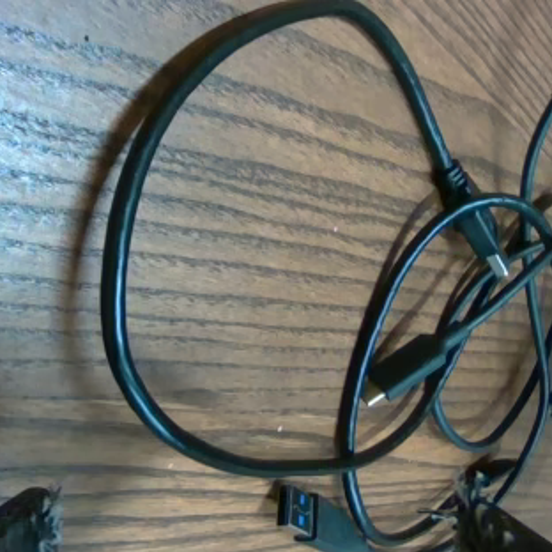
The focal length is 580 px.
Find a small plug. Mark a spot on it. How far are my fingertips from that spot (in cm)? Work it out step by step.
Where the fingertips would meet: at (257, 523), depth: about 9.5 cm
Small plug: at (319, 521), depth: about 17.9 cm
Ahead = object depth - fingertip depth = 17.9 - 9.5 = 8.4 cm
Right of the fingertips: about 1.8 cm
Down from the fingertips: about 2.9 cm
Straight-line distance = sqrt(ahead^2 + right^2 + down^2) = sqrt(8.4^2 + 1.8^2 + 2.9^2) = 9.1 cm
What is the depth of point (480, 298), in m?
0.224
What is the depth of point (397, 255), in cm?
18.5
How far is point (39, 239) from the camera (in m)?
0.107
